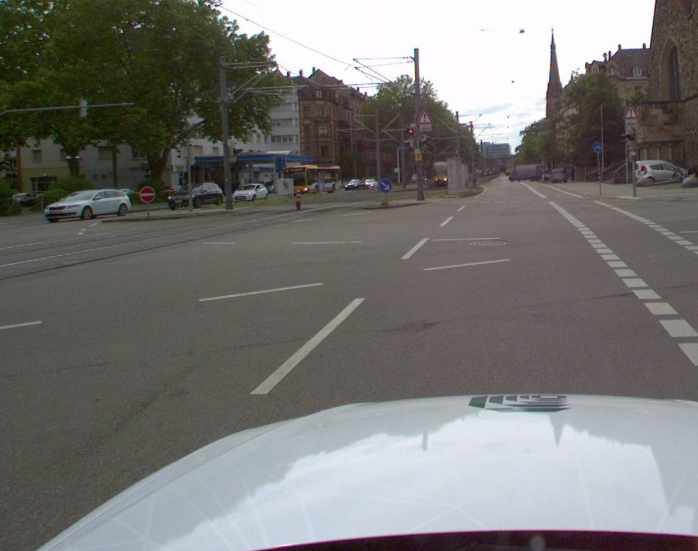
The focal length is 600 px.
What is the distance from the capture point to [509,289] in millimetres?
7192

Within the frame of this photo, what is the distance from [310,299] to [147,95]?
47.9m

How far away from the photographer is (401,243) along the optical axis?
12.5 meters

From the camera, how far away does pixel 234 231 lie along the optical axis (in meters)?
18.2

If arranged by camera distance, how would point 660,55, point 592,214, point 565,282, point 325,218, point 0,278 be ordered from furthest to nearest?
1. point 660,55
2. point 325,218
3. point 592,214
4. point 0,278
5. point 565,282

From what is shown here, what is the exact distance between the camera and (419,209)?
946 inches

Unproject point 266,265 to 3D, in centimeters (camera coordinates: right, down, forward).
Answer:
(-121, -21, 1068)

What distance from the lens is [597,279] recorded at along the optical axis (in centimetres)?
745

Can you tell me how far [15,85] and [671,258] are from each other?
60.2 m

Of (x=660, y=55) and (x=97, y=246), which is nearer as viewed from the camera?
(x=97, y=246)

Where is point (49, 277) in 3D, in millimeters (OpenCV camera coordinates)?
(-4409, -92, 11061)

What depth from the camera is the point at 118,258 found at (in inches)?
514

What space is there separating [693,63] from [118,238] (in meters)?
42.2

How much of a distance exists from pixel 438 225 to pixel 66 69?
43.5 meters

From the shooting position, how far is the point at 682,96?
43968mm

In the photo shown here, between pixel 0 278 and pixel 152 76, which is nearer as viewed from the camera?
pixel 0 278

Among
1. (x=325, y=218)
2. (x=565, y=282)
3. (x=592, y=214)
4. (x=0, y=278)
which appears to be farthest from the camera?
(x=325, y=218)

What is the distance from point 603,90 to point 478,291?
198 ft

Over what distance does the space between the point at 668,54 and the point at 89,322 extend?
55.6m

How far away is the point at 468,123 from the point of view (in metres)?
68.1

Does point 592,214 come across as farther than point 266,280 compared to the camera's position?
Yes

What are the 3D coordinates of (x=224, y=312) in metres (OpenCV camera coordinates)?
(-1.24, 0.35, 7.38)

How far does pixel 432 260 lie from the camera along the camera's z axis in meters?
9.85
